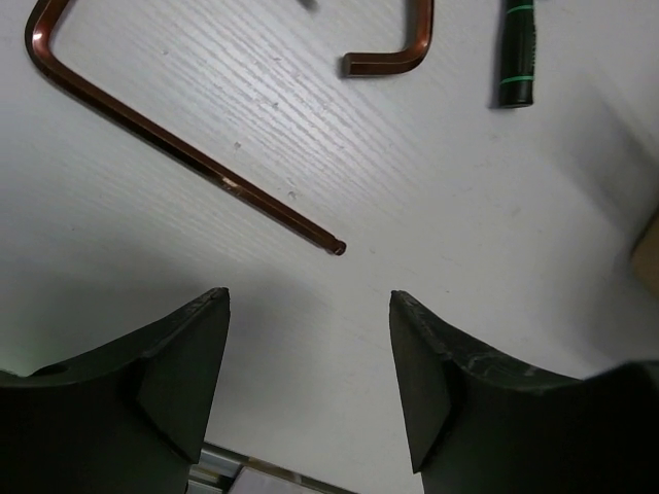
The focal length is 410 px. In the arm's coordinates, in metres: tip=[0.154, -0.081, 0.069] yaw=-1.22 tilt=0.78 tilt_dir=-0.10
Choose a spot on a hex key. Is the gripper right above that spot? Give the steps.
Hex key: at (131, 122)
Where the gripper would land: (266, 262)
Offset right in the picture ≈ -0.056 m
Offset up in the picture ≈ 0.065 m
Picture right, in the arm's axes = (cos(yaw), sin(yaw)) = (cos(-1.22), sin(-1.22)) = (0.344, -0.939)
Picture up, in the arm's axes = (-sin(yaw), cos(yaw)) = (0.939, 0.344)
Move = offset right × picture right + offset up × picture up = -0.056 × (0.344, -0.939) + 0.065 × (0.939, 0.344) = (0.042, 0.075) m
Goal = tip + move = (0.154, -0.081) + (0.042, 0.075) = (0.196, -0.006) m
Length of the move = √(0.042² + 0.075²) = 0.086 m
Lined up (within 0.02 m)? 0.086 ≥ 0.02, so no
